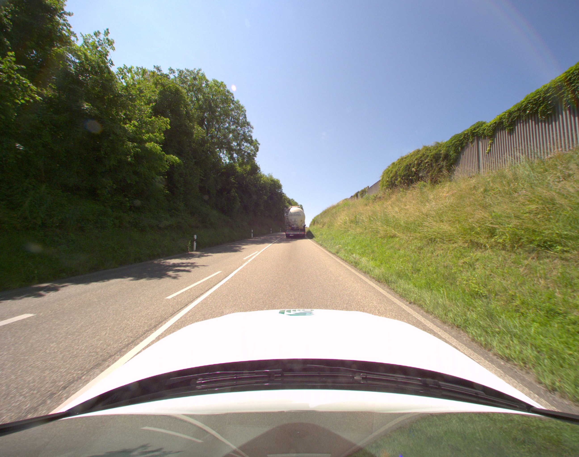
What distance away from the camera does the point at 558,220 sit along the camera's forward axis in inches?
175

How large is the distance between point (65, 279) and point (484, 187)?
14.1 metres

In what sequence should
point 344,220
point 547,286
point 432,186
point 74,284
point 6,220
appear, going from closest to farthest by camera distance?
1. point 547,286
2. point 74,284
3. point 6,220
4. point 432,186
5. point 344,220

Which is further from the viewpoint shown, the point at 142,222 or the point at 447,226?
the point at 142,222

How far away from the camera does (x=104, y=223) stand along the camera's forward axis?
1018cm

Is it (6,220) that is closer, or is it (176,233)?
(6,220)

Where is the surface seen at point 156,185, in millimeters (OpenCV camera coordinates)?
(-8624, -2568, 13669)

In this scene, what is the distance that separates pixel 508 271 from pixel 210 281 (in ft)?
23.3

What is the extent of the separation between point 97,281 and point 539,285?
33.8 feet

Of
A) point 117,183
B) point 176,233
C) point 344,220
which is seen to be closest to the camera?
point 117,183

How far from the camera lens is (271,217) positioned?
62.4 m

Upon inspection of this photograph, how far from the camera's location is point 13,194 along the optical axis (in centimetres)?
794

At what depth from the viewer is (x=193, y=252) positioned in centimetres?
1301

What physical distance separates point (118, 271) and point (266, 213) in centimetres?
4385

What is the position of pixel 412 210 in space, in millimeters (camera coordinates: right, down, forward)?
(5540, -759, 10082)

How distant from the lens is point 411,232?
361 inches

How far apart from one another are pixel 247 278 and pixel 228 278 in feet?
1.83

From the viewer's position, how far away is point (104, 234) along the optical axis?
9.73 metres

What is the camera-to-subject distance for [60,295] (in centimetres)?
491

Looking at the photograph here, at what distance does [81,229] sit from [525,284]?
14308 mm

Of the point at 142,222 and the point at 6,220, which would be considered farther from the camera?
the point at 142,222

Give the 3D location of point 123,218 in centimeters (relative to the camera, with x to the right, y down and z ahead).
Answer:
(-871, -45, 1107)

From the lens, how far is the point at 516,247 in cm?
511
